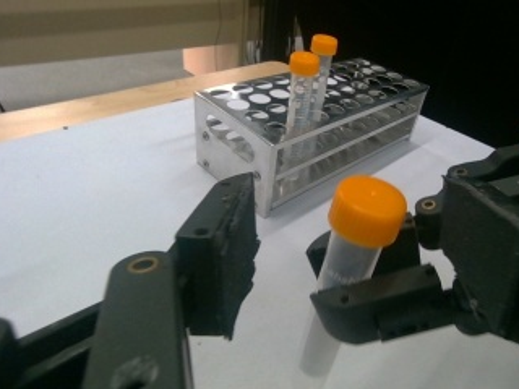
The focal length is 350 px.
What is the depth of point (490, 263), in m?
0.076
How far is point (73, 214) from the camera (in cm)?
26.9
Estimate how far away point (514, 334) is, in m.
0.073
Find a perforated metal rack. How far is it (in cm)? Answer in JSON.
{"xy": [373, 99], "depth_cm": 34.9}
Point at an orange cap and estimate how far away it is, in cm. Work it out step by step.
Location: (367, 214)
Endpoints: (335, 197), (399, 225)
Span in pixels = √((399 - 335)² + (225 - 197)²) = 70 px
Actual span ≈ 1.9 cm
Depth = focal length × actual span / span in pixels = 350 × 1.9 / 70 = 9.5 cm
